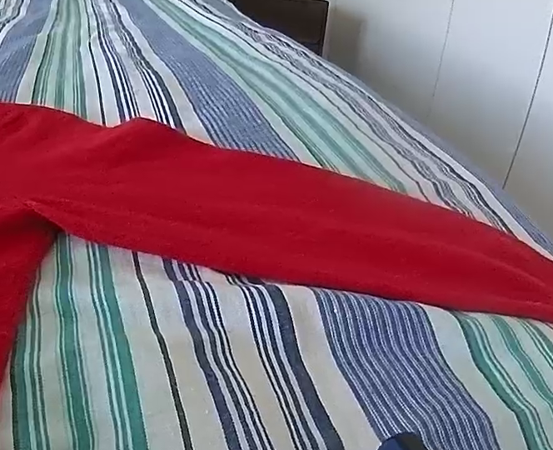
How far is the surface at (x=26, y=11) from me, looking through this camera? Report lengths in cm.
90.2 cm

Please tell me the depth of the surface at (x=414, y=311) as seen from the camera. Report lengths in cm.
24.5 cm

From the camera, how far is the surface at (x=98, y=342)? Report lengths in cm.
19.6 cm

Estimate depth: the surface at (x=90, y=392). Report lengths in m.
0.173 m

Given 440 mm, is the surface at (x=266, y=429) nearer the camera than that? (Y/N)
Y

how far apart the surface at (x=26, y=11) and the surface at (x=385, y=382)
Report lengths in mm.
1020 mm

